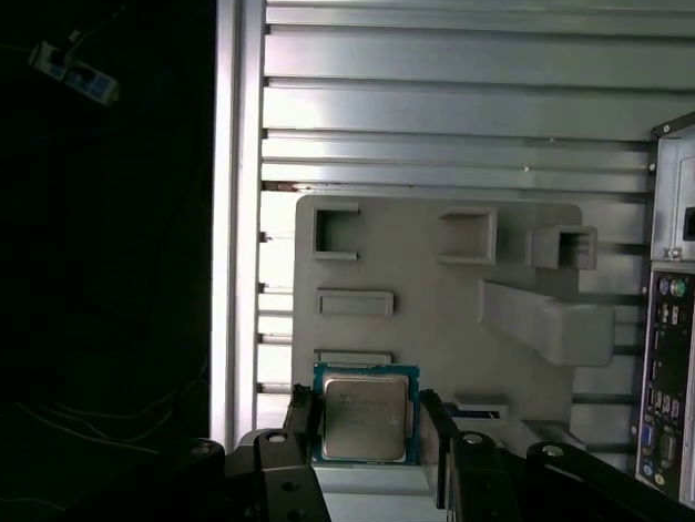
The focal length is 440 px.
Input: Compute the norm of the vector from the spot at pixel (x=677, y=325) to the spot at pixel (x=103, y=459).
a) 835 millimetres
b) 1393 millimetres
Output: b
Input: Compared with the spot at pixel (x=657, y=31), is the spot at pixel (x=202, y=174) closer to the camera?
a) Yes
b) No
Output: b
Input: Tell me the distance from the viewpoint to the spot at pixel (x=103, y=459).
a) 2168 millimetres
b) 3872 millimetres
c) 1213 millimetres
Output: c
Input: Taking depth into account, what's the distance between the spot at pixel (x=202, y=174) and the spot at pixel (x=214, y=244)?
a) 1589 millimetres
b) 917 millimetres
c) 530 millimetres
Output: b
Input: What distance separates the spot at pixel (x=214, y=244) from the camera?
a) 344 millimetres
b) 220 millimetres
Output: a
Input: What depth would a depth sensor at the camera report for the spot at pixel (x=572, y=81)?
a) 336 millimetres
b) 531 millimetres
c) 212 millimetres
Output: a
